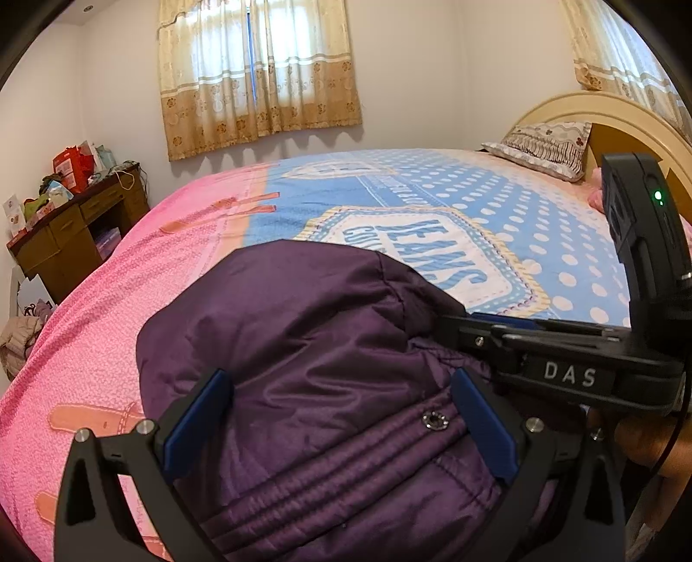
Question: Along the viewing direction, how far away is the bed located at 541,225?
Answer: around 0.404 metres

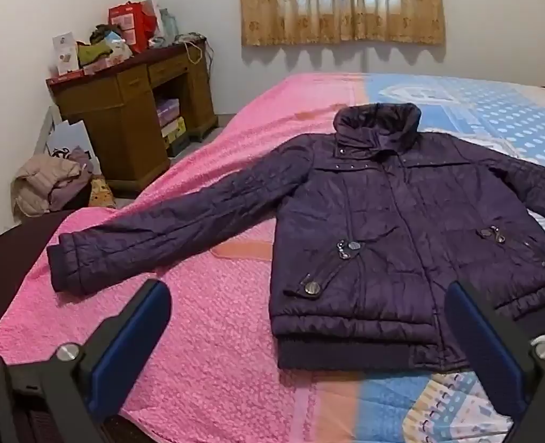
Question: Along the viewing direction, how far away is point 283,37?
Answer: around 1.944 metres

